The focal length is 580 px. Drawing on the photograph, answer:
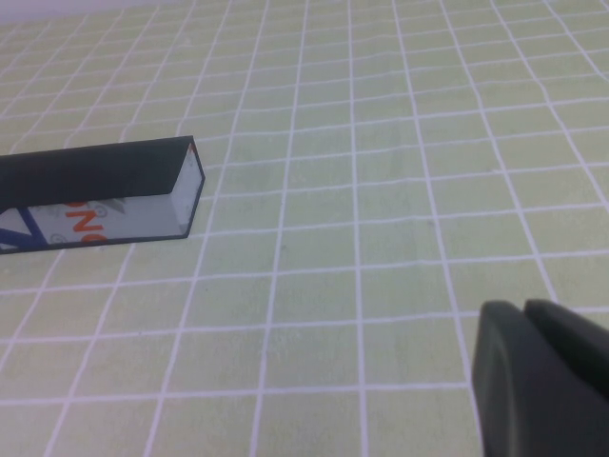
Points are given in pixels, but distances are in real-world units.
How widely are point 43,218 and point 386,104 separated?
0.860 feet

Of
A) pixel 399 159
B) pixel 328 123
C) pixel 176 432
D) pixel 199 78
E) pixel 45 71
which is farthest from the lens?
pixel 45 71

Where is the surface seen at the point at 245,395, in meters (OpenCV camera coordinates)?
(-0.027, 0.072, 0.270)

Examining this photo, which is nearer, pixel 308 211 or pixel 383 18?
pixel 308 211

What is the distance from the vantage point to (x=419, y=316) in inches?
11.37

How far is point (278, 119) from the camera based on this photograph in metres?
0.462

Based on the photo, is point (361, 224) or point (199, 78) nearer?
point (361, 224)

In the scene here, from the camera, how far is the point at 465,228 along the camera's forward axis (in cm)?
33.2

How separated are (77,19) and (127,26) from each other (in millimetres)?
96

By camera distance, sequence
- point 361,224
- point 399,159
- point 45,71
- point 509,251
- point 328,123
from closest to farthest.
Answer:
point 509,251, point 361,224, point 399,159, point 328,123, point 45,71

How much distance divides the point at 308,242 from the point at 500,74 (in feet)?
0.770

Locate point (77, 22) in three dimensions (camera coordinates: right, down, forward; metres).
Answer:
(-0.279, -0.271, 0.723)

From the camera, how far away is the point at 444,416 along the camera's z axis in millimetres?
246

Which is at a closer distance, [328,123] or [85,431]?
[85,431]

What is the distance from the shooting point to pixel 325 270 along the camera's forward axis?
0.324m

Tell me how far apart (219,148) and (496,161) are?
0.661 feet

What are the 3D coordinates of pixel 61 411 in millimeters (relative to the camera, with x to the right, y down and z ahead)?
(-116, 82, 281)

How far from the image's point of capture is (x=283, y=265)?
33.2 centimetres

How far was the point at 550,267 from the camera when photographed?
0.300 metres

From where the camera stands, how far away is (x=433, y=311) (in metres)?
0.289

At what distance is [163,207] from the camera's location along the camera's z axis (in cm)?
35.2

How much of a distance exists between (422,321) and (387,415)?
2.17 inches

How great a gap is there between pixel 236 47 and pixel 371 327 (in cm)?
39.7
